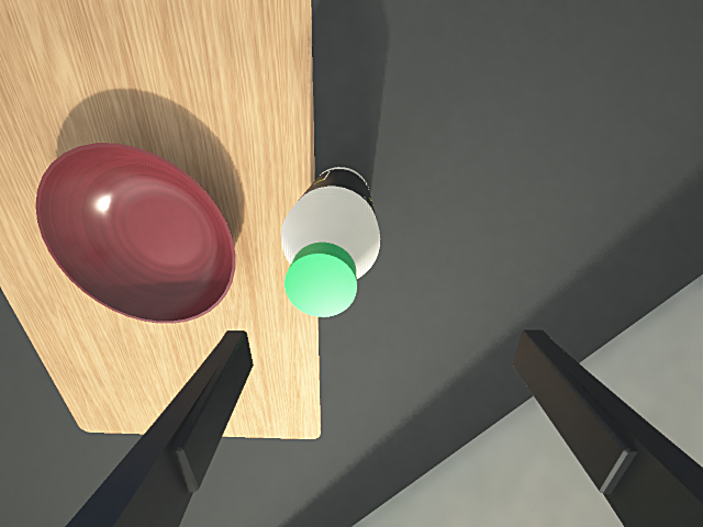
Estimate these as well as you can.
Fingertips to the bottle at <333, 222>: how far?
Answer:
6.5 centimetres.
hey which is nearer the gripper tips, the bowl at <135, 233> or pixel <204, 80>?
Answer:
Pixel <204, 80>.
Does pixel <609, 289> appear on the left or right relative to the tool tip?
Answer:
Right.
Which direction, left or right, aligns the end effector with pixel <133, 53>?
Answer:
Left.
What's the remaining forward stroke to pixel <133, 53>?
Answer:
19.6 centimetres.
